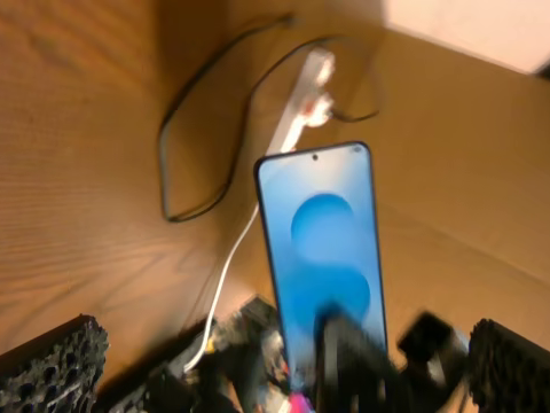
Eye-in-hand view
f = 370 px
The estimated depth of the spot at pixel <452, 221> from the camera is 0.90m.
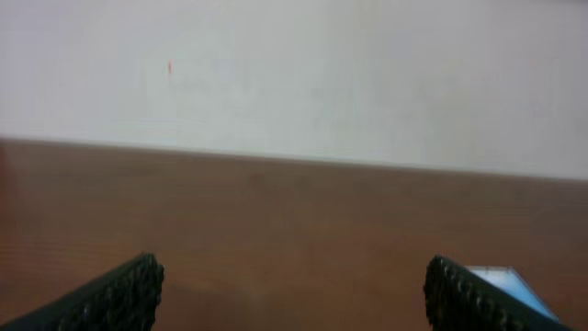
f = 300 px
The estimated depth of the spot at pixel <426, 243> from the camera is 0.43m.
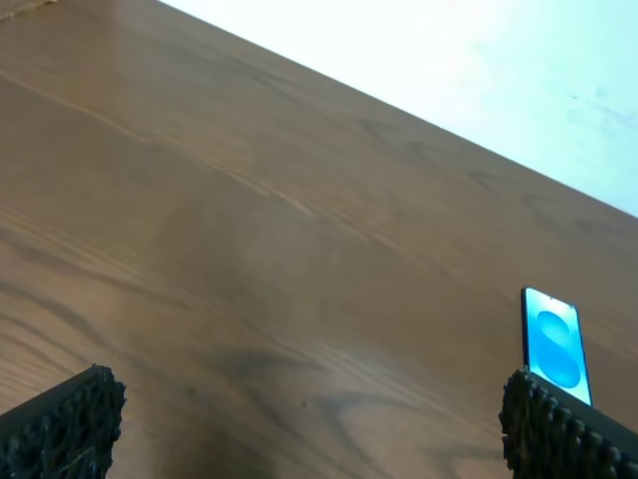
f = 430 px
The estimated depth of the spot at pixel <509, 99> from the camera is 0.72m.
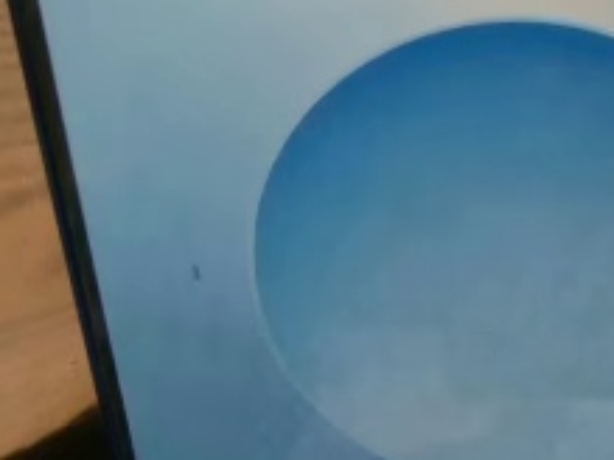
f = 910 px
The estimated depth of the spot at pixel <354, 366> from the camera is 0.08m.
